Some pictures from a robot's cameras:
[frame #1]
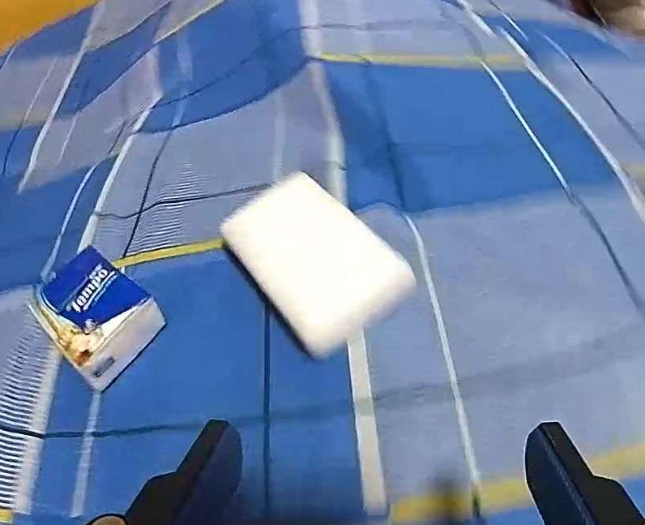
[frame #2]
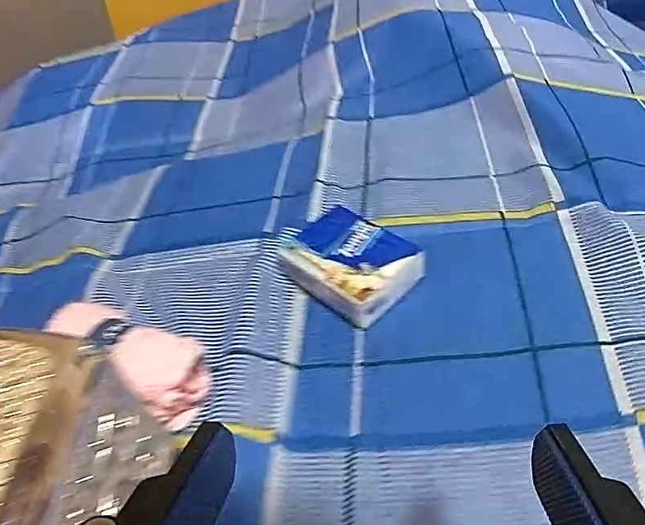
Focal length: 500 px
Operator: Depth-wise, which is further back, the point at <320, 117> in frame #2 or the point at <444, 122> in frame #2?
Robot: The point at <320, 117> in frame #2.
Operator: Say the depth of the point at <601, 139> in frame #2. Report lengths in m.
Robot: 0.342 m.
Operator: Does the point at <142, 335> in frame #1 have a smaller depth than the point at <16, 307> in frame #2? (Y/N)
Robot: Y.
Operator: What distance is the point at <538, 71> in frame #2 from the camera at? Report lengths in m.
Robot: 0.400 m.
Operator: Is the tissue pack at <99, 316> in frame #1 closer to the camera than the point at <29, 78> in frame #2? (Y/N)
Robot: Y.
